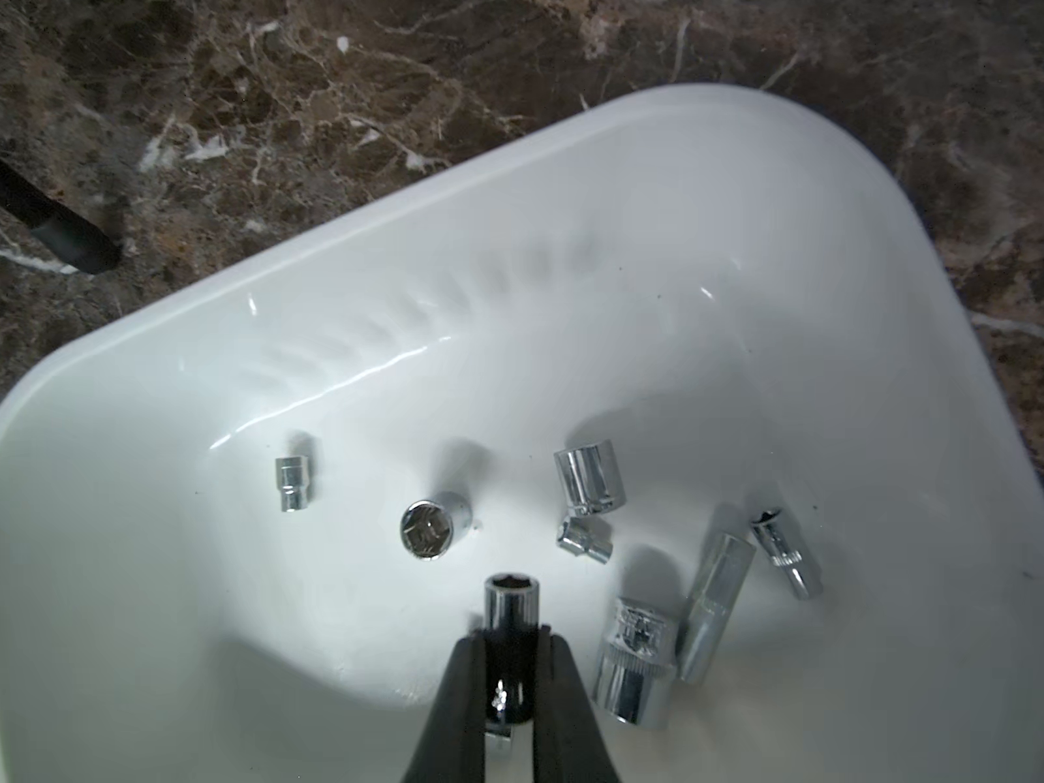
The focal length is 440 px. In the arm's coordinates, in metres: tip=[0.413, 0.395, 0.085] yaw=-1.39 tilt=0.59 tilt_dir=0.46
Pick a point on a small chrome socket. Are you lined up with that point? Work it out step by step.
Small chrome socket: pixel (511, 607)
Where the gripper would land: (507, 652)
Error right in the picture ≈ 0.002 m
Error up in the picture ≈ 0.011 m
Picture right, in the arm's axes = (cos(yaw), sin(yaw)) = (cos(-1.39), sin(-1.39)) = (0.180, -0.984)
Picture up, in the arm's axes = (-sin(yaw), cos(yaw)) = (0.984, 0.180)
Move = error right * picture right + error up * picture up = 0.002 * (0.180, -0.984) + 0.011 * (0.984, 0.180) = (0.011, 0.000) m
New position = tip + move = (0.413, 0.395) + (0.011, 0.000) = (0.424, 0.395) m
Length of the move = sqrt(0.011^2 + 0.000^2) = 0.011 m
Lined up (within 0.02 m)? 0.011 < 0.02, so yes
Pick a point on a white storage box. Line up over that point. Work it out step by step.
White storage box: pixel (562, 271)
Where the gripper would land: (507, 652)
Error right in the picture ≈ 0.010 m
Error up in the picture ≈ 0.097 m
Picture right, in the arm's axes = (cos(yaw), sin(yaw)) = (cos(-1.39), sin(-1.39)) = (0.180, -0.984)
Picture up, in the arm's axes = (-sin(yaw), cos(yaw)) = (0.984, 0.180)
Move = error right * picture right + error up * picture up = 0.010 * (0.180, -0.984) + 0.097 * (0.984, 0.180) = (0.097, 0.008) m
New position = tip + move = (0.413, 0.395) + (0.097, 0.008) = (0.510, 0.403) m
Length of the move = sqrt(0.097^2 + 0.008^2) = 0.097 m
Lined up before moving (within 0.02 m)? 0.097 >= 0.02, so no
